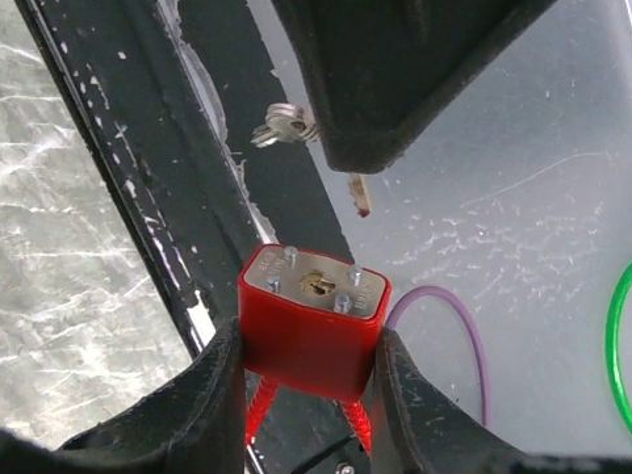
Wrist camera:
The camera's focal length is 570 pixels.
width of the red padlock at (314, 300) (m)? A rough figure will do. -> The red padlock at (314, 300): about 0.03 m.
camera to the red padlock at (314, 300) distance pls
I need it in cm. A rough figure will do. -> About 12 cm from the camera.
